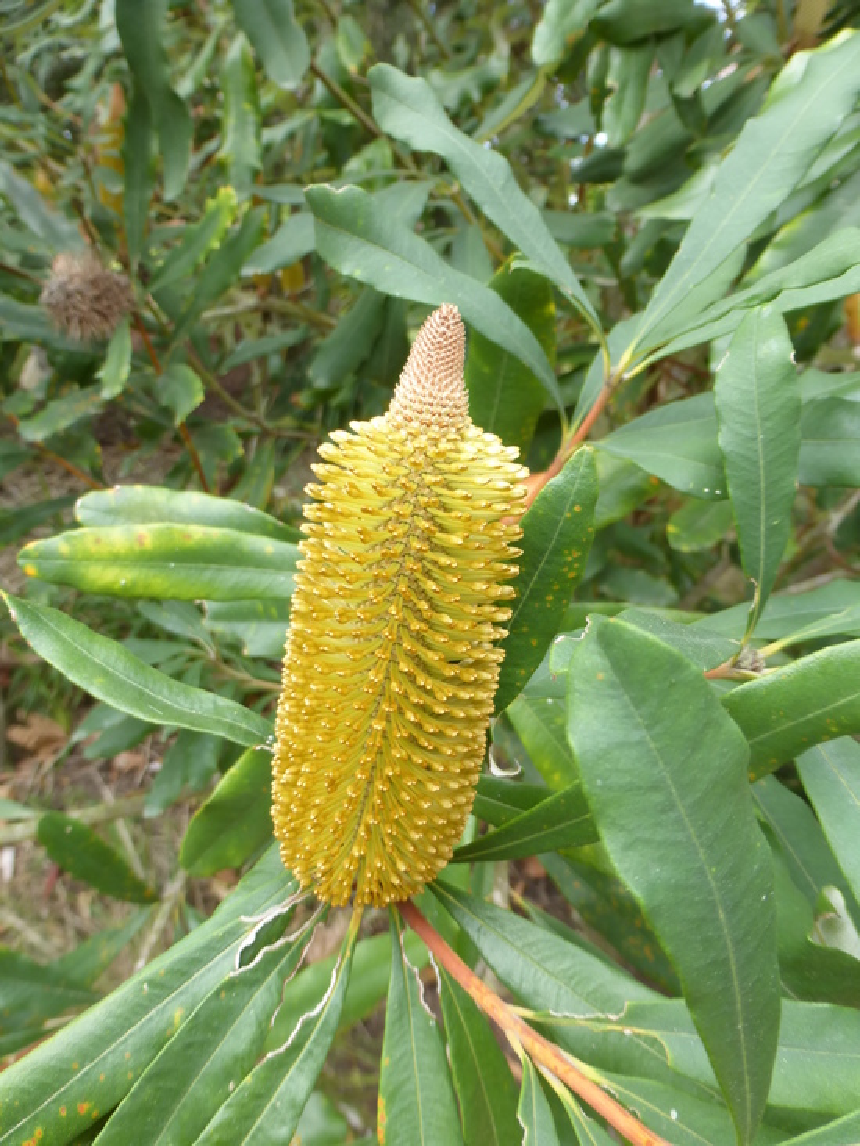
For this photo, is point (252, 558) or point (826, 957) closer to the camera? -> point (826, 957)
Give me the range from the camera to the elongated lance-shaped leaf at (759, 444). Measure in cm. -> 27.2
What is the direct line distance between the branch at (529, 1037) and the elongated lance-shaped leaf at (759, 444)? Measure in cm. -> 16.7
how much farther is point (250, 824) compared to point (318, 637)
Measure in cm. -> 10.7
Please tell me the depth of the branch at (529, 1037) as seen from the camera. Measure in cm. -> 24.3
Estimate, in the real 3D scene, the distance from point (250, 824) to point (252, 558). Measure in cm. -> 10.8
